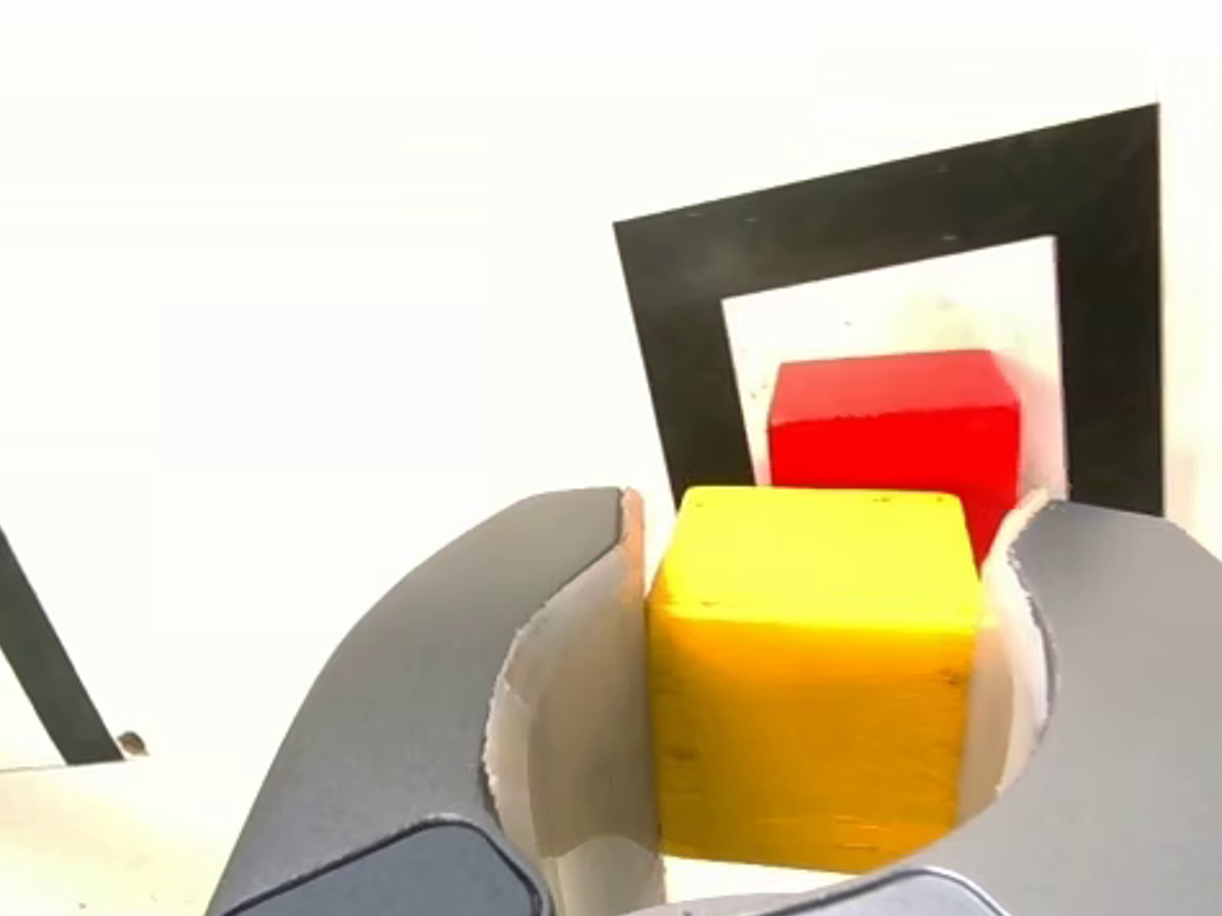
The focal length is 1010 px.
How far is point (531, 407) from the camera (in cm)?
21.3
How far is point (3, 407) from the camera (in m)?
0.23
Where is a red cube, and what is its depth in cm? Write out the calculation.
Location: (927, 423)
Edge pixels: (770, 456), (1020, 456)
Apparent size = 1020 − 770 = 250 px
Actual size ≈ 3.9 cm
Depth = focal length × actual size / apparent size = 1010 × 3.9 / 250 = 15.8 cm
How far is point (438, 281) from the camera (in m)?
0.20
